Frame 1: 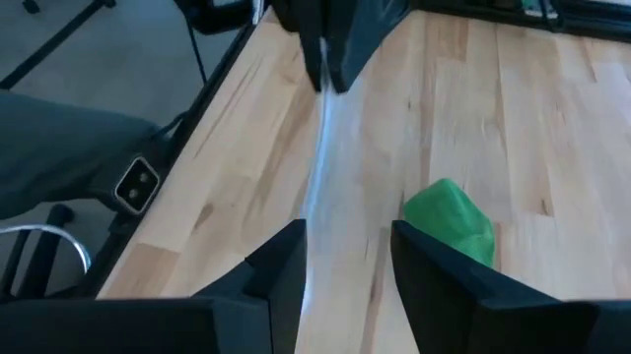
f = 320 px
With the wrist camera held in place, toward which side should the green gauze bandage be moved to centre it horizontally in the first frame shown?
Left
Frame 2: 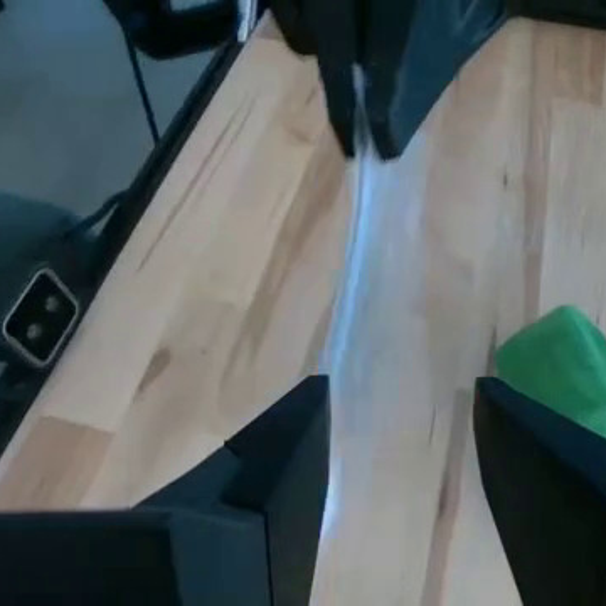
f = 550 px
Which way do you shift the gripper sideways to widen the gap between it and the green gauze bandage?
Left
